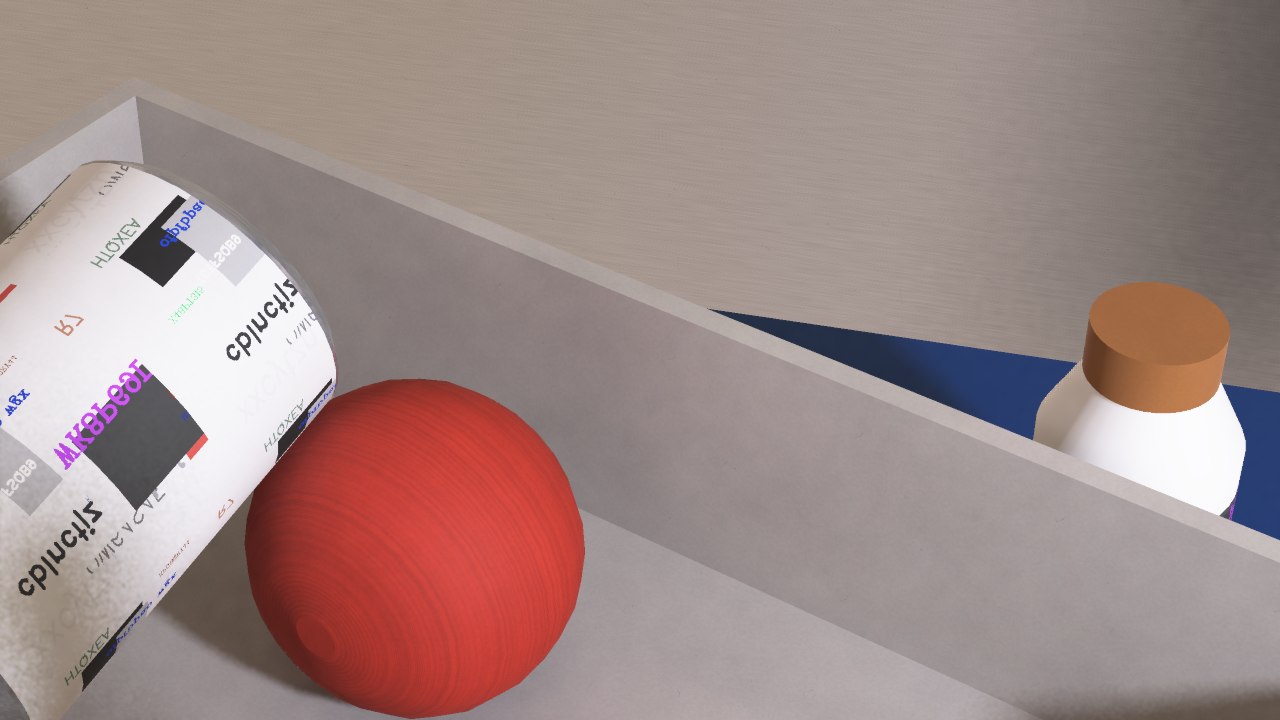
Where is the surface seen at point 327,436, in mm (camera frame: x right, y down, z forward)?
(-68, 17, 554)

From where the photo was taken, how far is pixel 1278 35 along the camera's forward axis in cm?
211.6

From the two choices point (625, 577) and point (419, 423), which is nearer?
point (419, 423)

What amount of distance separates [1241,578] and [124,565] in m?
0.229

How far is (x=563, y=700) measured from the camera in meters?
0.592

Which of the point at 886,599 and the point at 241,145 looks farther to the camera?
the point at 241,145

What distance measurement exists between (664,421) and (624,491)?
3.0 centimetres

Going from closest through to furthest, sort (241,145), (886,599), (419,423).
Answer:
(419,423) < (886,599) < (241,145)

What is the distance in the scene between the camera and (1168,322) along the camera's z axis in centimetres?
55.1

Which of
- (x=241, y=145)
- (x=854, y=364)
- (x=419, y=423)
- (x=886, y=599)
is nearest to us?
(x=419, y=423)

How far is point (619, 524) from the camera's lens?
64.0 centimetres

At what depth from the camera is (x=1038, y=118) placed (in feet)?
6.587

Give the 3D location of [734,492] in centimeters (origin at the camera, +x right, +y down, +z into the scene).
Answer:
(2.3, 3.2, 61.0)

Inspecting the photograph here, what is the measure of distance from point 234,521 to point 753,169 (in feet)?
4.364

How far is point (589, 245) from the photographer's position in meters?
1.860

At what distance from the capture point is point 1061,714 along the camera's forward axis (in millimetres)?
586

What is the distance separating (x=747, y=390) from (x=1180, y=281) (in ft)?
4.271

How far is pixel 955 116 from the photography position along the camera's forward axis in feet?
6.588

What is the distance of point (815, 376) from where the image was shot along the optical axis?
1.886 ft

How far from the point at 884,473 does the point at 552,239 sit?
129.8 cm

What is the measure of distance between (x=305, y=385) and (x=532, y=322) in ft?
0.309

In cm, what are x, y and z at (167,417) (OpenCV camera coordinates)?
(-9.4, 1.1, 50.9)

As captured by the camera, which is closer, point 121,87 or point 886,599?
point 886,599
